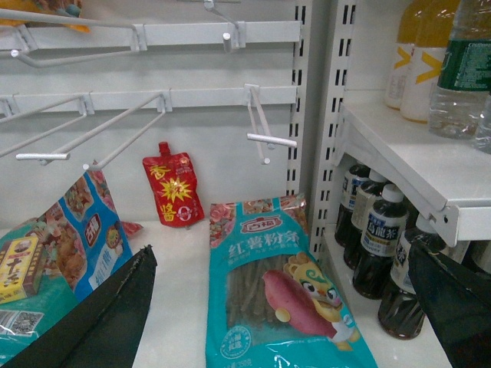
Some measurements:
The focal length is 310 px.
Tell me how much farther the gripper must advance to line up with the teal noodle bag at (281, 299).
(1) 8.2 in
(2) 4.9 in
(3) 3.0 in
1
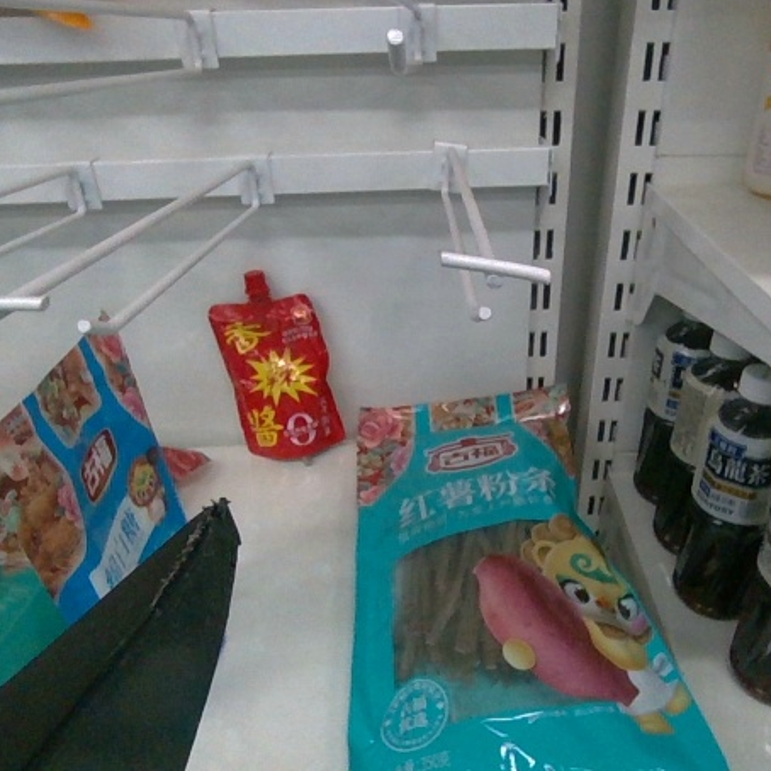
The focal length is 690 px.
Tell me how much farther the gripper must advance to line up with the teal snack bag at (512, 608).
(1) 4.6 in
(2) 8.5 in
2
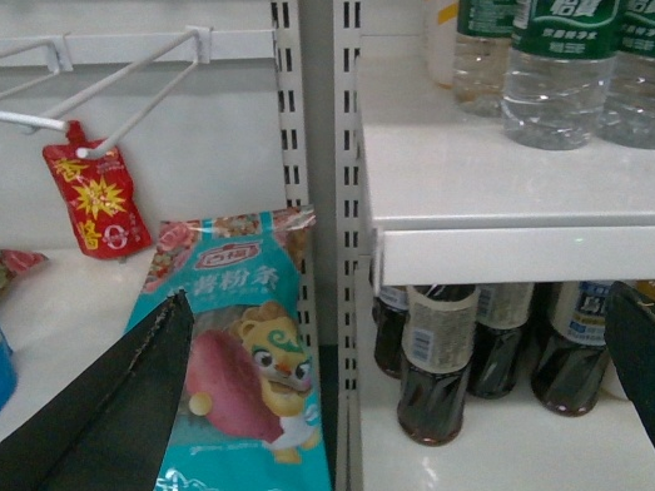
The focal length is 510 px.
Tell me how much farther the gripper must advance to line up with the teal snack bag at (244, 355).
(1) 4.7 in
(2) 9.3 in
2
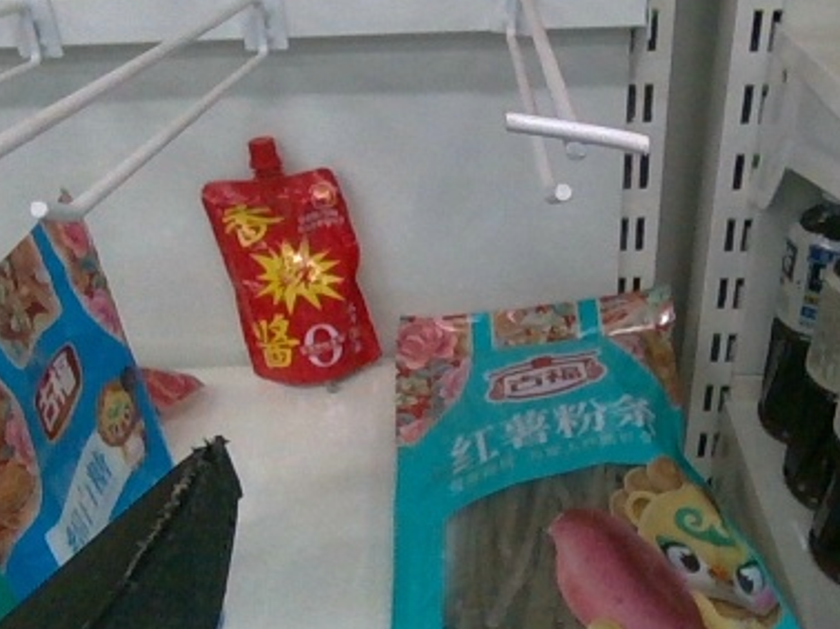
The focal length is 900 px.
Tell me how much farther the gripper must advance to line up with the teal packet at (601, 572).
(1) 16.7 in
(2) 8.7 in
2
